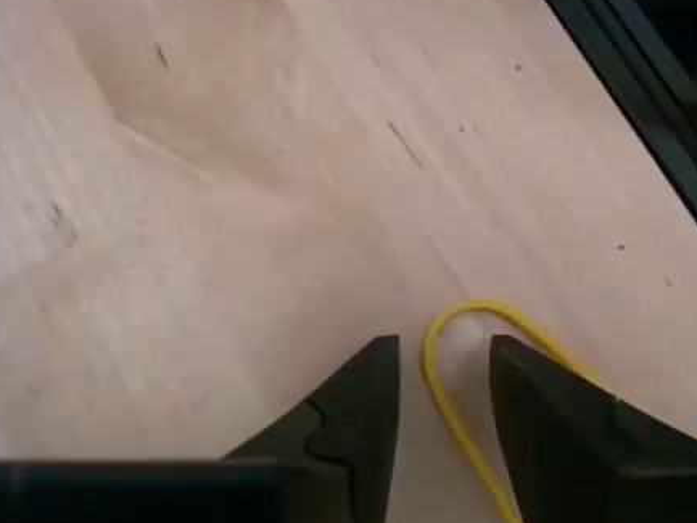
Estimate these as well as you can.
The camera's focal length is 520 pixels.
Prompt: quick q: pixel column 596, row 501 under 20 mm from the cam?
1) No 2) Yes
Response: 1

Prompt: Pixel column 580, row 522 is how far from the camera?
1) 37 mm 2) 62 mm
Response: 2

Prompt: dist pixel column 596, row 501 to pixel column 374, row 378?
1) 22 mm 2) 58 mm 3) 14 mm 4) 36 mm
Response: 4

Prompt: please estimate depth for pixel column 604, row 424
1) 6 mm 2) 29 mm 3) 13 mm 4) 64 mm
Response: 4

